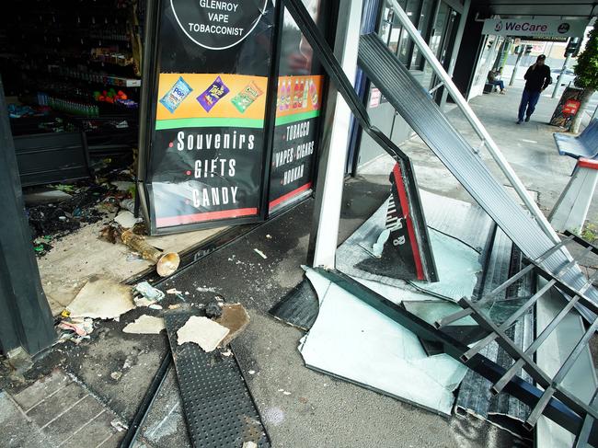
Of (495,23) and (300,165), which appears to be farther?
(495,23)

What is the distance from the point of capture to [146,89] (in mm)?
2746

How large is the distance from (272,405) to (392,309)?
115 cm

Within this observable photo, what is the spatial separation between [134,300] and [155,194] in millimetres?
924

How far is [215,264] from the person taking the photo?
127 inches

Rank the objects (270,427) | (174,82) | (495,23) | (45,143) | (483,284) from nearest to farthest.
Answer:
(270,427) → (174,82) → (483,284) → (45,143) → (495,23)

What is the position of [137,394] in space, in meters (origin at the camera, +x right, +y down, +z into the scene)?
(-0.93, 0.98, 2.02)

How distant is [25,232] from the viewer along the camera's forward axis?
1859 millimetres

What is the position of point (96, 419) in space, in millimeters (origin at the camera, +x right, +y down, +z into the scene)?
(-1073, 1037, 1858)

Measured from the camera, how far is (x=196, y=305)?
107 inches

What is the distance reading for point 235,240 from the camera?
3584 millimetres

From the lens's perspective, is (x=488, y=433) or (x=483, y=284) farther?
(x=483, y=284)

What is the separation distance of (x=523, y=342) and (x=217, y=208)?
280 cm

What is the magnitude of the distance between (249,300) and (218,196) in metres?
1.12

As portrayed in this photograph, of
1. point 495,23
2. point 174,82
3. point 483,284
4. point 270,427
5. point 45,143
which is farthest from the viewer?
point 495,23

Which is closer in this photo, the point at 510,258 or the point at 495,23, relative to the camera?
the point at 510,258

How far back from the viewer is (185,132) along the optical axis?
302cm

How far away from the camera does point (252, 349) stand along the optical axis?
240 cm

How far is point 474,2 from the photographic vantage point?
37.5 ft

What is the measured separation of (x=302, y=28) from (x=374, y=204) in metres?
2.97

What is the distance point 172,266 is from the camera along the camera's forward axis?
9.76 ft

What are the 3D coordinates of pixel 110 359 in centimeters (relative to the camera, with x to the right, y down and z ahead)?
(-119, 85, 222)

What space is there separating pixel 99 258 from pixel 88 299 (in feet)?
1.89
